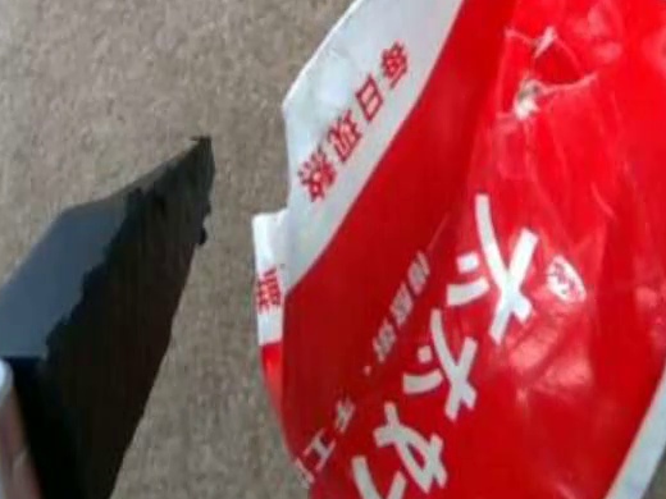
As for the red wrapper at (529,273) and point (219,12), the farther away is point (219,12).
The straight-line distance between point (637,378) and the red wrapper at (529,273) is 0.029 metres.
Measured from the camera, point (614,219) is 0.140 metres away.
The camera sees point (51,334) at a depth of 0.083 metres.
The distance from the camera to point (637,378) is 0.135 metres.
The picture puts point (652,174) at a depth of 0.138 metres.
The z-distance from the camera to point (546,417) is 0.139 metres.
